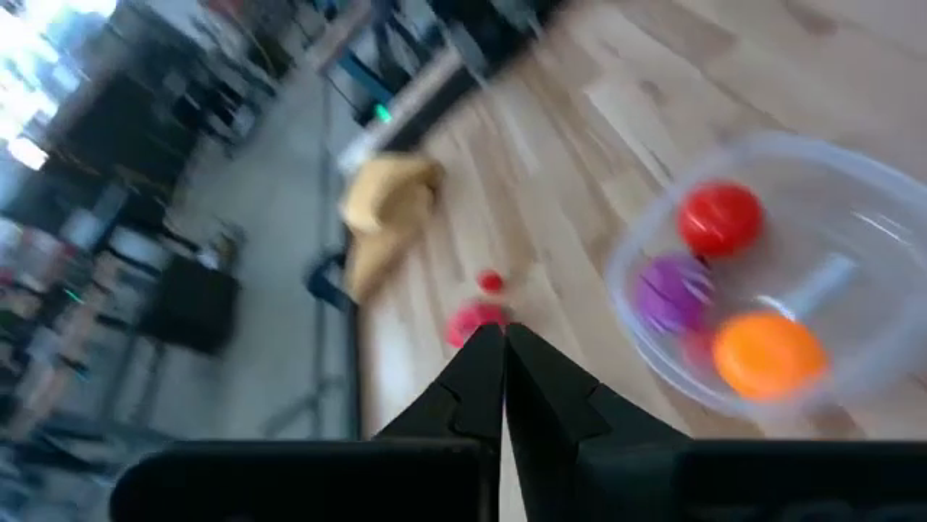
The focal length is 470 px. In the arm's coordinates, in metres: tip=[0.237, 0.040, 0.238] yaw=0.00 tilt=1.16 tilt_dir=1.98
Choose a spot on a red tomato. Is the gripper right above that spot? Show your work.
Red tomato: pixel (722, 210)
Where the gripper would land: (791, 503)
Offset right in the image ≈ 0.033 m (as if seen from straight overhead; perspective puts the point's pixel left of the landing spot)
Offset up in the image ≈ 0.163 m
Image right, in the arm's axes = (cos(yaw), sin(yaw)) = (cos(0.00), sin(0.00)) = (1.000, 0.000)
Image up, in the arm's axes = (-sin(yaw), cos(yaw)) = (0.000, 1.000)
Move = offset right * image right + offset up * image up = 0.033 * (1.000, 0.000) + 0.163 * (0.000, 1.000) = (0.033, 0.163) m
Target = tip + move = (0.237, 0.040) + (0.033, 0.163) = (0.270, 0.203) m
Distance to move = sqrt(0.033^2 + 0.163^2) = 0.166 m
Lined up (within 0.02 m)? 0.166 >= 0.02, so no
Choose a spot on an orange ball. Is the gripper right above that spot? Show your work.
Orange ball: pixel (771, 355)
Where the gripper would land: (791, 503)
Offset right in the image ≈ 0.025 m (as if seen from straight overhead; perspective puts the point's pixel left of the landing spot)
Offset up in the image ≈ 0.063 m
Image right, in the arm's axes = (cos(yaw), sin(yaw)) = (cos(0.00), sin(0.00)) = (1.000, 0.000)
Image up, in the arm's axes = (-sin(yaw), cos(yaw)) = (0.000, 1.000)
Move = offset right * image right + offset up * image up = 0.025 * (1.000, 0.000) + 0.063 * (0.000, 1.000) = (0.025, 0.063) m
Target = tip + move = (0.237, 0.040) + (0.025, 0.063) = (0.262, 0.103) m
Distance to move = sqrt(0.025^2 + 0.063^2) = 0.068 m
Lined up (within 0.02 m)? 0.068 >= 0.02, so no
